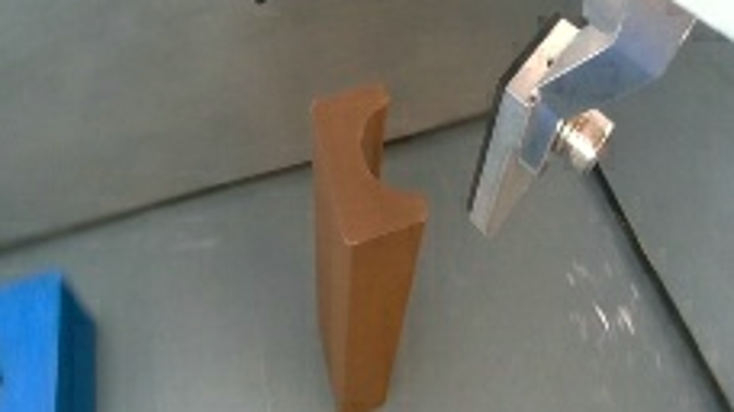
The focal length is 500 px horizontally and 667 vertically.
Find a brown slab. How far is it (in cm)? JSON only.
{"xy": [371, 233], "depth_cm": 16.1}
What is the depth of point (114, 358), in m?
0.293
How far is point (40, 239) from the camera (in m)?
0.323
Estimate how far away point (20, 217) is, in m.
0.315
